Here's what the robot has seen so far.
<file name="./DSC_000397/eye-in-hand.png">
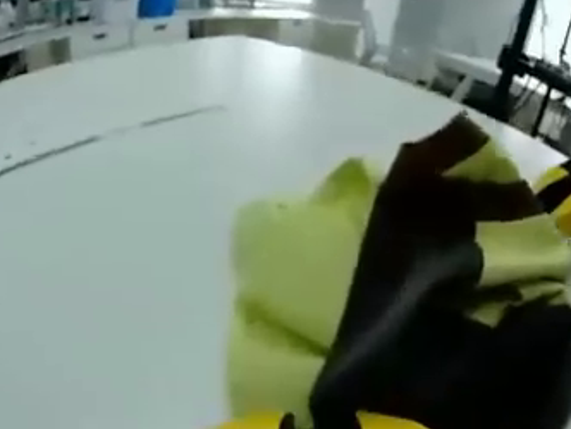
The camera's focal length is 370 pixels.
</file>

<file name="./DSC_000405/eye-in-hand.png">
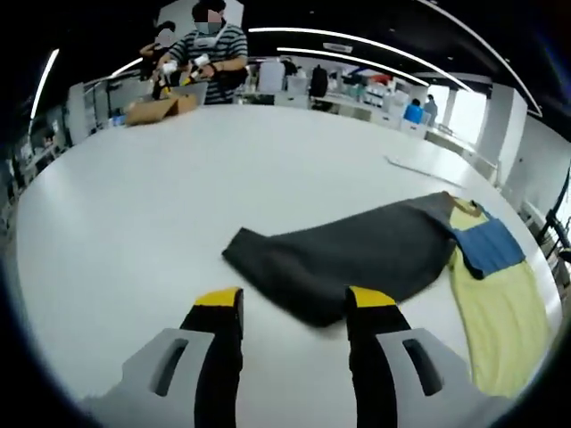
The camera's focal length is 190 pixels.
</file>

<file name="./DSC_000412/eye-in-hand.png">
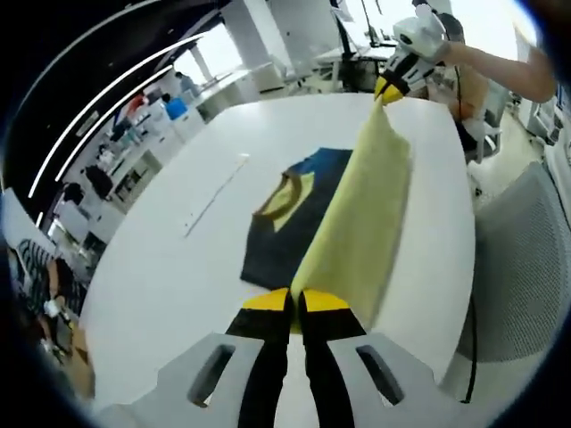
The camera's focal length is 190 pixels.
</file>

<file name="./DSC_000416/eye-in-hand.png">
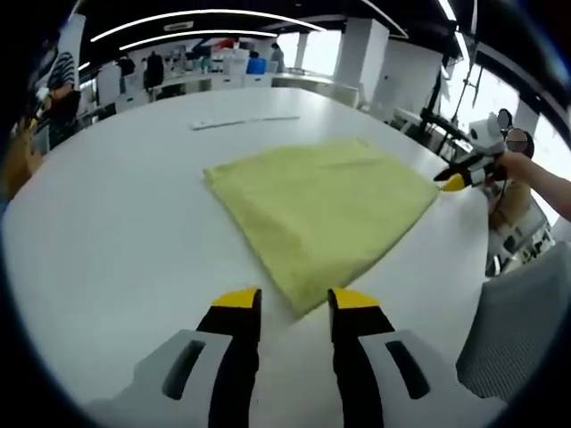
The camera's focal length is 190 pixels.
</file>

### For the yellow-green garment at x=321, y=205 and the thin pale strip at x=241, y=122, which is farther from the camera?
the thin pale strip

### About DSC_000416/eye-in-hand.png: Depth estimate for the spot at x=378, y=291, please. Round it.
around 15 cm

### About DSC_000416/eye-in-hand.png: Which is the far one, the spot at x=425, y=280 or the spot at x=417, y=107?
the spot at x=417, y=107

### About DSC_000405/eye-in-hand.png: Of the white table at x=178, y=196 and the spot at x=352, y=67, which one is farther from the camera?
the spot at x=352, y=67

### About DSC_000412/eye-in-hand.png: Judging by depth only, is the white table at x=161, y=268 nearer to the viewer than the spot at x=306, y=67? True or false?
true

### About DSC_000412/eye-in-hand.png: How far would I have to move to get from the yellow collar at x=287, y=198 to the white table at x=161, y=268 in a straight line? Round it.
around 37 cm

